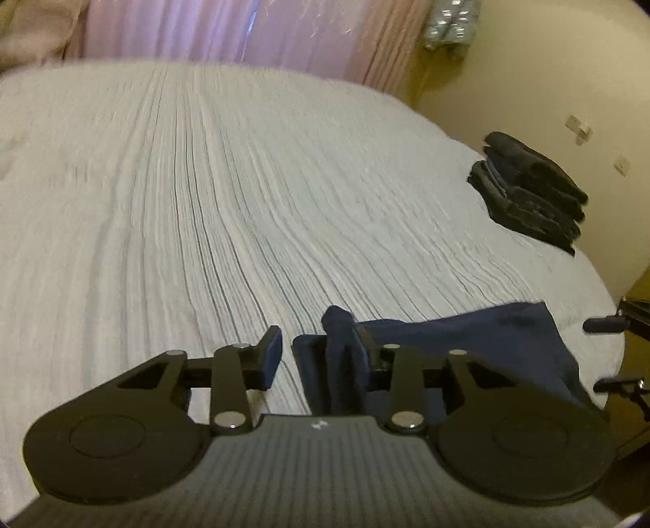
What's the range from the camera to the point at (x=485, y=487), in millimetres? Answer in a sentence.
The point at (x=485, y=487) sits 41 millimetres from the camera.
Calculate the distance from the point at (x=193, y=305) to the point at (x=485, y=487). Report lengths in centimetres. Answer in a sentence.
Measured in 3D, the distance from the point at (x=193, y=305) to the point at (x=485, y=487) is 23.9 centimetres.
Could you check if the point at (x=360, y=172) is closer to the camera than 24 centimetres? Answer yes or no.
No.
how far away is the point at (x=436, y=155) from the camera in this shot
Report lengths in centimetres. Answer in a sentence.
The estimated depth of the point at (x=436, y=155) from the camera is 76.5 centimetres.
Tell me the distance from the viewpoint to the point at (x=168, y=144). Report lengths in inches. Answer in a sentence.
The camera sees the point at (x=168, y=144) at a depth of 16.2 inches.
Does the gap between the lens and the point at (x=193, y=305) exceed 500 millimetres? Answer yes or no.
No.
